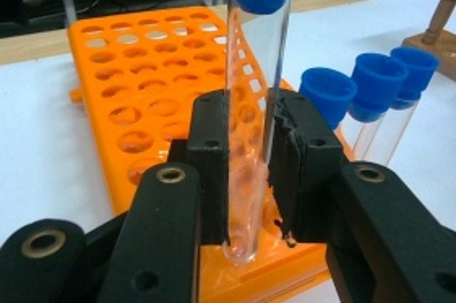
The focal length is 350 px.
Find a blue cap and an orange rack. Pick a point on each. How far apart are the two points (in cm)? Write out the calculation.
Blue cap: at (328, 88), depth ≈ 9.7 cm
Orange rack: at (150, 54), depth ≈ 25.2 cm
Difference across the image ≈ 8.5 cm
Depth difference = 25.2 - 9.7 = 15.5 cm
Total distance = √(difference across the image² + depth difference²) = √(8.5² + 15.5²) = 17.7 cm
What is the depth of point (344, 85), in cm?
10.0
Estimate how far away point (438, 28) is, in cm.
35.5
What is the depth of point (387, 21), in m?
0.445
